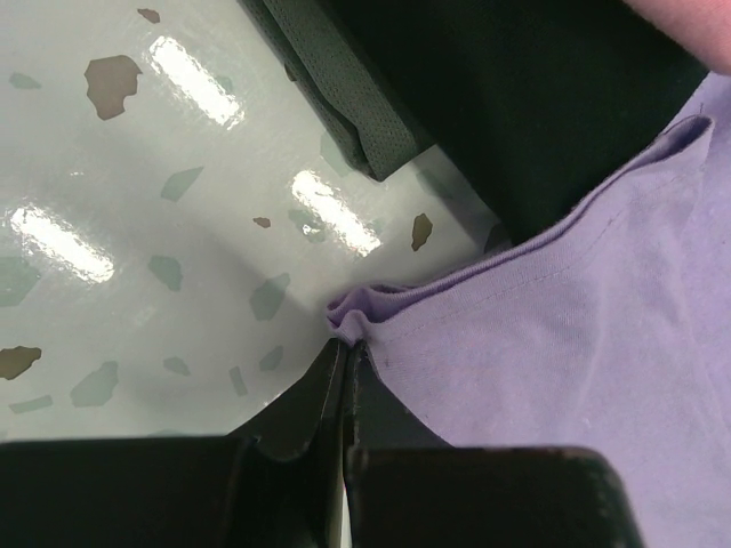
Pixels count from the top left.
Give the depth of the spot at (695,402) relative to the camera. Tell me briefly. The depth is 20.6 cm.
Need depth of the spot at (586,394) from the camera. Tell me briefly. About 18.1 cm from the camera.
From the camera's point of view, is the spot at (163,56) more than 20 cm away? no
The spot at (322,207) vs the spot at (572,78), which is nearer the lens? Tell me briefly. The spot at (572,78).
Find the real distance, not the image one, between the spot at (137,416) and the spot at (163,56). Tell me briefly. About 10.5 cm apart.
